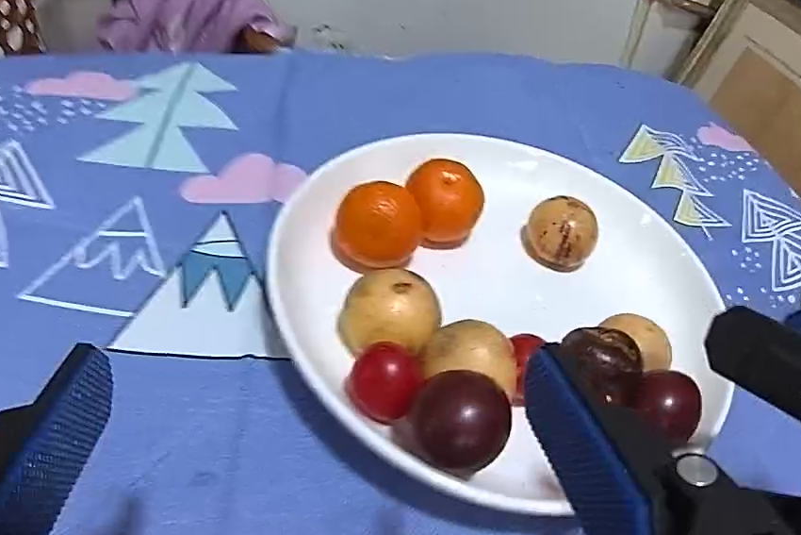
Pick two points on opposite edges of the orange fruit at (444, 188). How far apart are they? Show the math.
Physical size ~ 4.8 cm
Opposite edges: (434, 160), (463, 240)
Apparent size = sqrt((463 - 434)**2 + (240 - 160)**2) = 85 px
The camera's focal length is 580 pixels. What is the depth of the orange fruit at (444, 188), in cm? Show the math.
Depth = focal length * physical size / apparent size = 580 * 4.8 / 85 = 32.8 cm
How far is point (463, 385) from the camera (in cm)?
19.4
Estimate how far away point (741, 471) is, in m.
0.220
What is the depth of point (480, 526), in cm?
20.6
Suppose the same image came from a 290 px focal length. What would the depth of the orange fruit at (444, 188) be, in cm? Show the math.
Depth = focal length * physical size / apparent size = 290 * 4.8 / 85 = 16.4 cm
